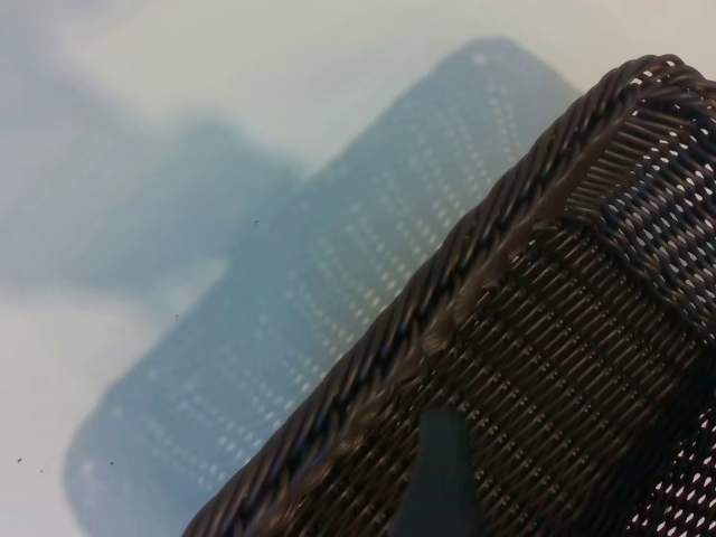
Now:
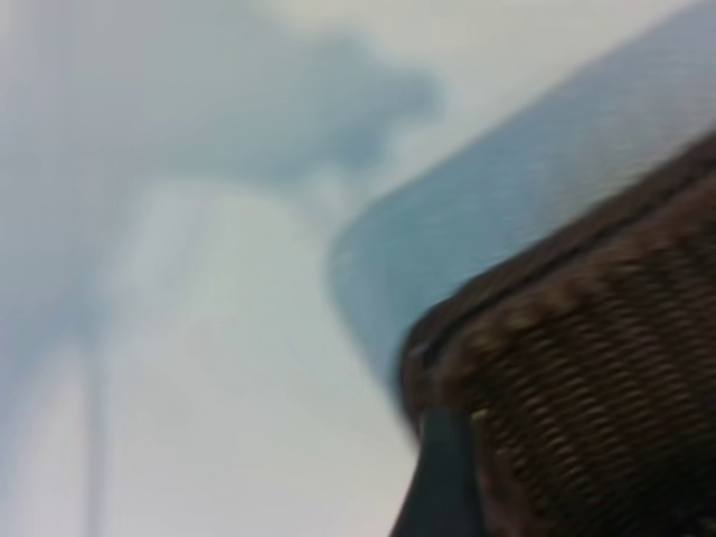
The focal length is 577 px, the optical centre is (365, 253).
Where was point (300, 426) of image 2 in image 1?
out of view
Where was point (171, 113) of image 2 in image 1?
out of view
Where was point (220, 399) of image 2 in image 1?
out of view
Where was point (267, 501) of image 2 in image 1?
out of view
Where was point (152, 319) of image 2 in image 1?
out of view
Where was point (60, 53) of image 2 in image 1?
out of view
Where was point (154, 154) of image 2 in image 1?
out of view
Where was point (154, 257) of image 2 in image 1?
out of view
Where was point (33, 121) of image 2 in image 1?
out of view
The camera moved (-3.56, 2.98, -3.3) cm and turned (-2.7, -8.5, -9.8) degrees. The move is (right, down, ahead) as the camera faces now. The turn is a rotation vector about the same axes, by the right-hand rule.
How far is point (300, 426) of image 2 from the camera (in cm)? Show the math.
In image 1: out of view, so can't triangulate
Depth ≈ 29.3 cm
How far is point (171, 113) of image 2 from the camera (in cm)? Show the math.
In image 1: out of view, so can't triangulate
Depth ≈ 28.6 cm
